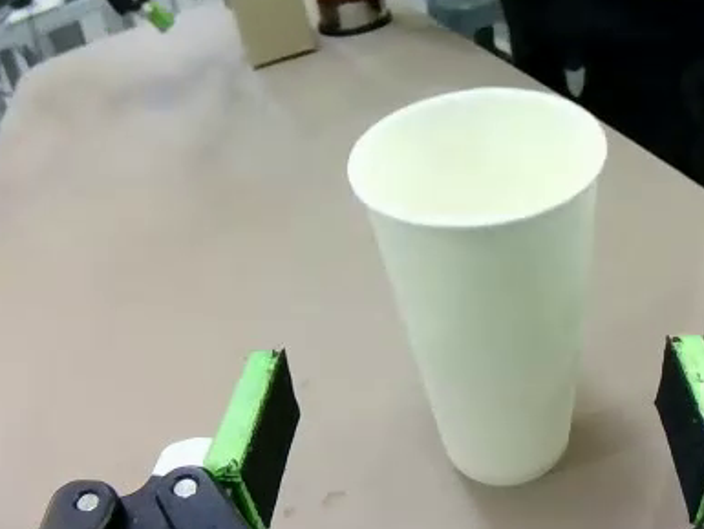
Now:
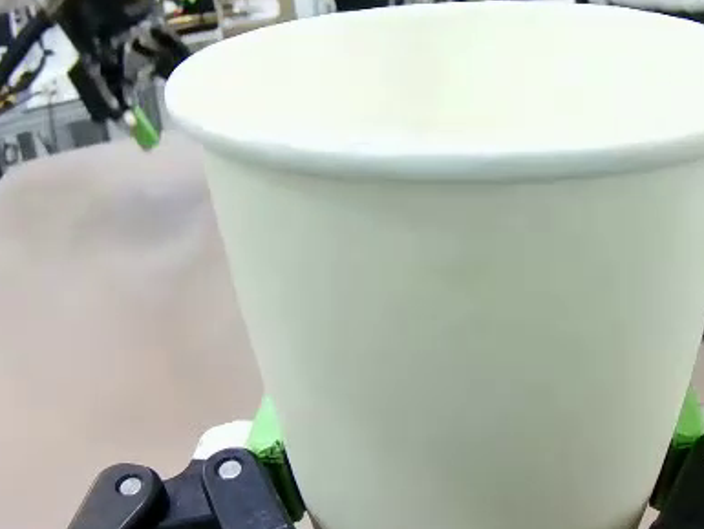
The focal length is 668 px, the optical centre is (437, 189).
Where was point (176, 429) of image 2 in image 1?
[225, 231]
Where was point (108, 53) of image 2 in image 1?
out of view
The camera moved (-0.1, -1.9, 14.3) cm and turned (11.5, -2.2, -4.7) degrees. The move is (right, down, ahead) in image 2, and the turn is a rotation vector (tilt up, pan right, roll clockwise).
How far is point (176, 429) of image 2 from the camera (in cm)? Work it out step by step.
Same point in image 1: (225, 231)
Lens distortion: too large to triangulate
Depth by eye ≈ 34.8 cm
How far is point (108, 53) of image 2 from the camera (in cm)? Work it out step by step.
Same point in image 1: out of view, so can't triangulate
Depth by eye ≈ 54.8 cm
